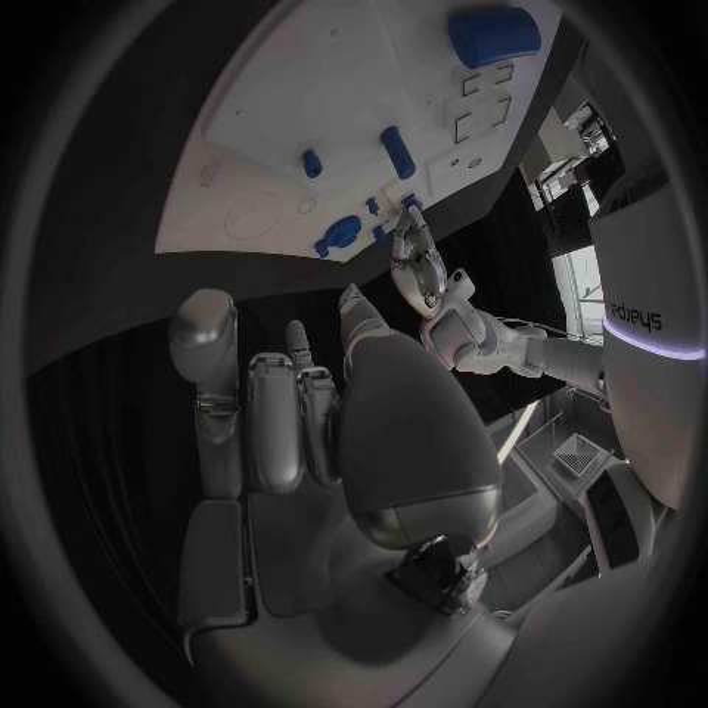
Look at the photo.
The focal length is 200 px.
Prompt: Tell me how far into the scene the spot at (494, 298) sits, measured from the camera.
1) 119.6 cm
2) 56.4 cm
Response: 1) 119.6 cm

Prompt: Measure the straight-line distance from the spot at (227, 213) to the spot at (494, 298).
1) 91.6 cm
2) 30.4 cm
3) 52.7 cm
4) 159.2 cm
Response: 4) 159.2 cm

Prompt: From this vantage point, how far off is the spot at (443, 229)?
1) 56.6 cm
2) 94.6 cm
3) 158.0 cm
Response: 1) 56.6 cm

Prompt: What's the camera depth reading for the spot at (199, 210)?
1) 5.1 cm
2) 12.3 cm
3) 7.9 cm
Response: 2) 12.3 cm

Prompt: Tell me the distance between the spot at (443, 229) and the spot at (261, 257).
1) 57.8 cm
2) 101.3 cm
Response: 1) 57.8 cm

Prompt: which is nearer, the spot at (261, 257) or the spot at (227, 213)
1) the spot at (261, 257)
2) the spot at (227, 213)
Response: 2) the spot at (227, 213)

